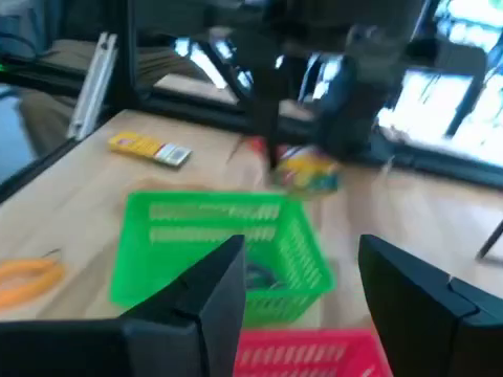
How far is it, along the gripper's heading, from the fingertips to the red basket at (292, 352), in m? A rough figure will do. Digits only.
0.07
Before grasping the red basket at (292, 352), what lateral and vertical alignment move is needed, in m? A rough figure will do. Digits only. Positive means right and up.
0.00, -0.12
